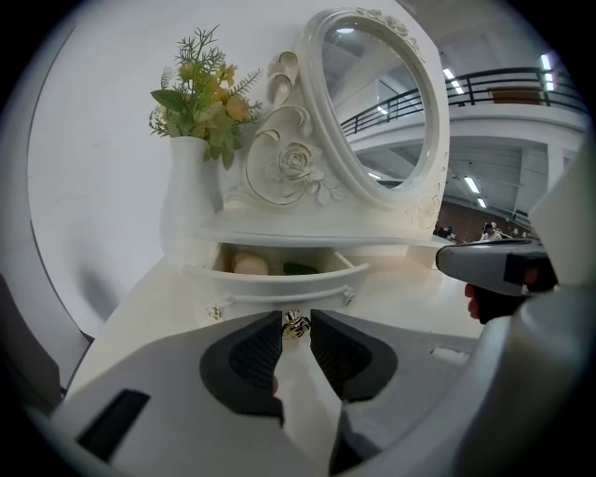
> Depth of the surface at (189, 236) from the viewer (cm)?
~17.9 centimetres
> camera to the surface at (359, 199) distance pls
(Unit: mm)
~297 millimetres
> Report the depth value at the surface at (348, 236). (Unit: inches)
~6.7 inches
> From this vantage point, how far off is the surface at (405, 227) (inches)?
~15.2 inches
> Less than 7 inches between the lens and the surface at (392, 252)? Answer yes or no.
no
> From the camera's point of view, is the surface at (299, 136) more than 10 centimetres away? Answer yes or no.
yes
